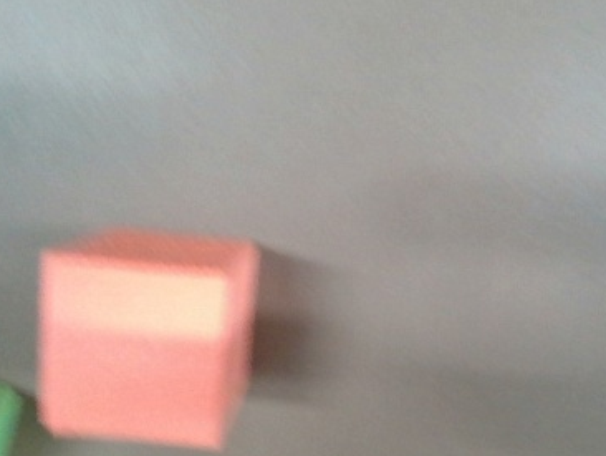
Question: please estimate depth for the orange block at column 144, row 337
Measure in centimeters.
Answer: 22.0 cm.

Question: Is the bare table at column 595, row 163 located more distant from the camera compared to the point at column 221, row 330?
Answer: Yes.

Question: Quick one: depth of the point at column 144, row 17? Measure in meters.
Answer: 0.264 m.

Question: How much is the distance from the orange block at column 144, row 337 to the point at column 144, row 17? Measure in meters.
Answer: 0.126 m.

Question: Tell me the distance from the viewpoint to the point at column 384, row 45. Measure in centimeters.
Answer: 25.6 cm.

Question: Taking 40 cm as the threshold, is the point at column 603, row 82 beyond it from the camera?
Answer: No.

